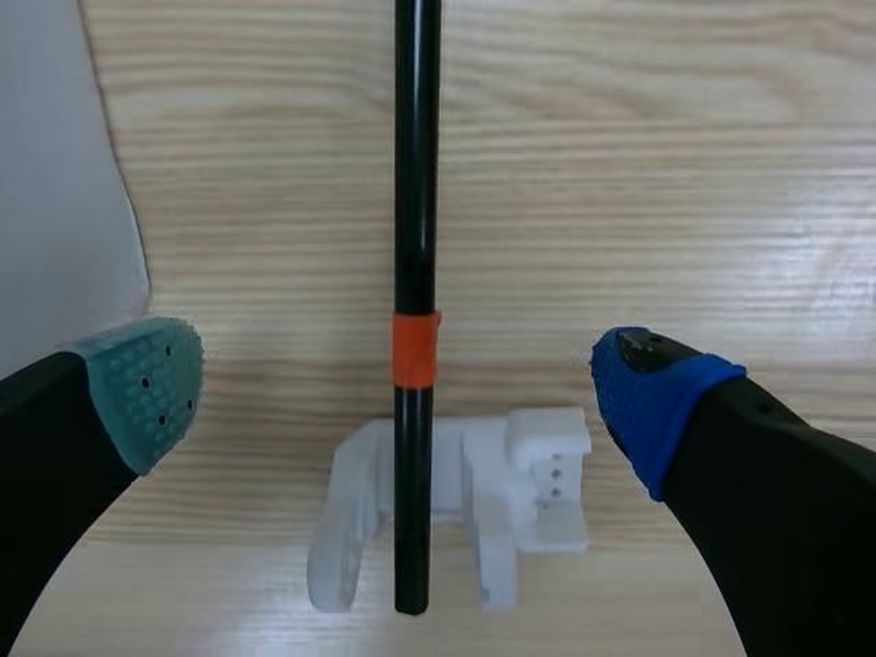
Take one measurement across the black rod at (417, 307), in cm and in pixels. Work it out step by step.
Real size: about 1.1 cm
Opposite edges: (395, 307), (434, 308)
Size in pixels = sqrt((434 - 395)^2 + (308 - 307)^2) = 39 px
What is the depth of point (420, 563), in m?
0.171
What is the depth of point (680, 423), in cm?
9.0
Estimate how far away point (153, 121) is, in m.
0.158
